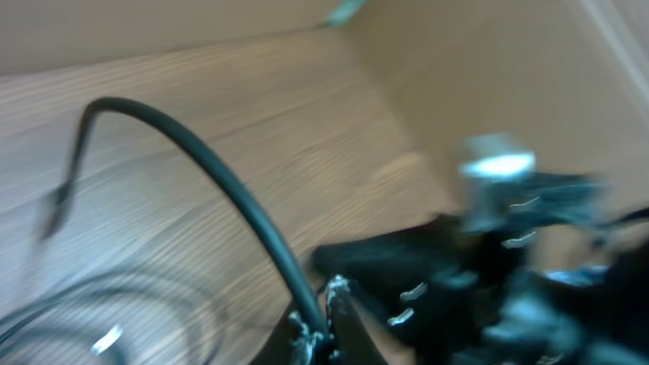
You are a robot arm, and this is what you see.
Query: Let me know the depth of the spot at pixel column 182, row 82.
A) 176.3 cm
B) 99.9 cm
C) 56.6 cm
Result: C)
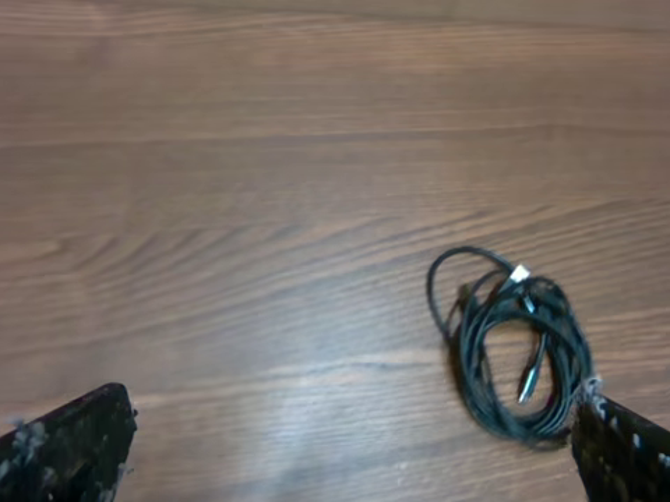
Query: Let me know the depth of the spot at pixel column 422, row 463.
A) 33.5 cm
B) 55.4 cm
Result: A)
